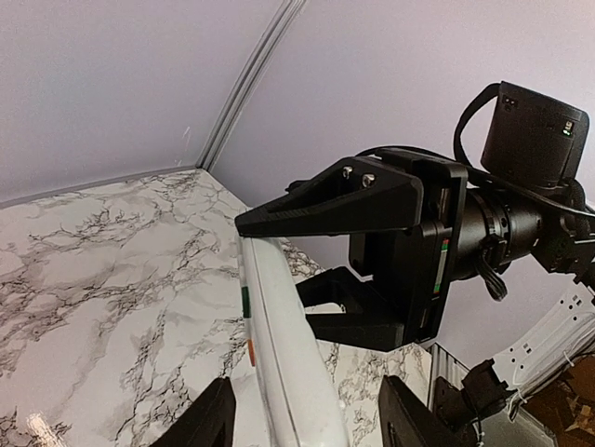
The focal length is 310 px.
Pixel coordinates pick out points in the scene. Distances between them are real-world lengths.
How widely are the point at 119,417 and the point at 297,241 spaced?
1.753ft

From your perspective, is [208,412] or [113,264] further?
[113,264]

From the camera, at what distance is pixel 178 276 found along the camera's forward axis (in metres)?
0.439

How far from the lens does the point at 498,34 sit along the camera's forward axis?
0.455 metres

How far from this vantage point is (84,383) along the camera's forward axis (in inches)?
9.49

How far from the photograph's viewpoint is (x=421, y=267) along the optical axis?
139 mm

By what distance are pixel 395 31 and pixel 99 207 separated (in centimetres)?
65.0

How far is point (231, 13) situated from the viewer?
0.504 m

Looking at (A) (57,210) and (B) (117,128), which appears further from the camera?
(B) (117,128)

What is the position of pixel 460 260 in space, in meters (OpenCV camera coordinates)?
(0.086, 0.017, 0.157)

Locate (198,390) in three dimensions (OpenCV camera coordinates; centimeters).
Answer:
(-12.0, 18.4, 31.5)

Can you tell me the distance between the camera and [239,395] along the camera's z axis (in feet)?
1.112

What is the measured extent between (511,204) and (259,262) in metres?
0.159

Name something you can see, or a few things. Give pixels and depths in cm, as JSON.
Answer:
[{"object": "remote control", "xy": [280, 344], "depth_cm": 8.3}]

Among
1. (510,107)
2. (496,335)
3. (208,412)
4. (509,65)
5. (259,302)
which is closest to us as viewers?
(208,412)

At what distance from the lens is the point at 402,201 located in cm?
12.4

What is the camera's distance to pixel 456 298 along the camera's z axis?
24.85 inches

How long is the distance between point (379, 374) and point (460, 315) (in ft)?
0.883
